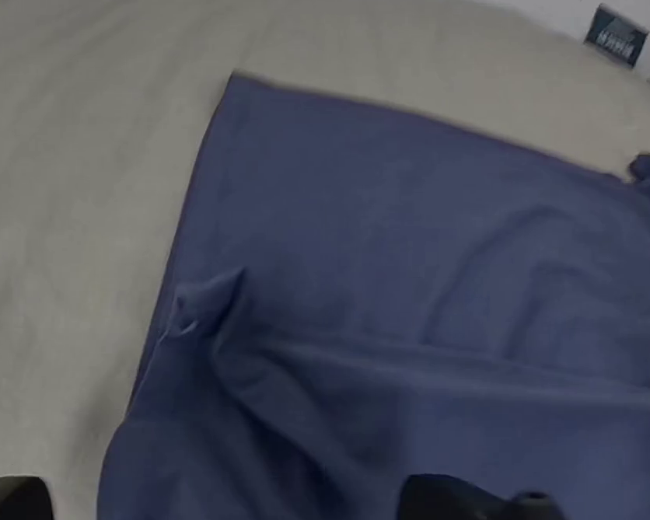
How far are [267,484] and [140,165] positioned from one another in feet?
0.692

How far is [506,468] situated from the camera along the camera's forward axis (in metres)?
0.203

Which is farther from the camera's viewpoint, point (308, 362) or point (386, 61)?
point (386, 61)

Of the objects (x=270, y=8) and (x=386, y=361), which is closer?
(x=386, y=361)

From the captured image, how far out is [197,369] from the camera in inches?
7.51

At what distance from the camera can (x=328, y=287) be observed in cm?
24.2

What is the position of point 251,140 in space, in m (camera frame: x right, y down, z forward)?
(-0.050, -0.086, 0.305)

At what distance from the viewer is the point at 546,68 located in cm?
61.3

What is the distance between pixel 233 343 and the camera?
0.204 m

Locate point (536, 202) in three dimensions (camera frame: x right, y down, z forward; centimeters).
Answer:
(18.0, -4.9, 35.1)

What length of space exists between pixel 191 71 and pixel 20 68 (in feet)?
0.554

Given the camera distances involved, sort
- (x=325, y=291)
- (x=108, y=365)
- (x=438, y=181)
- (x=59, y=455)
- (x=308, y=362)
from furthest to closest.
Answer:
(x=438, y=181) > (x=325, y=291) > (x=308, y=362) > (x=108, y=365) > (x=59, y=455)

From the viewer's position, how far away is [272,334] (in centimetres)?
21.4

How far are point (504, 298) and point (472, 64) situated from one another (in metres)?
0.376

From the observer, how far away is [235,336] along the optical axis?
0.207m

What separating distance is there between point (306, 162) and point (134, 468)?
0.224 m

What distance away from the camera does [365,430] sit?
19.6 cm

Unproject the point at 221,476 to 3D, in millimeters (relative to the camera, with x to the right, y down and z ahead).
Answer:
(-40, 89, 163)

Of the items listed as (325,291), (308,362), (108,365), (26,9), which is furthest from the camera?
(26,9)

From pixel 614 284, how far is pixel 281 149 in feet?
0.933

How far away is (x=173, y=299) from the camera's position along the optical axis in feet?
0.693

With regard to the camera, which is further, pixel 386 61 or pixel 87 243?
pixel 386 61

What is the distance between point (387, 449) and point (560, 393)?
0.405ft
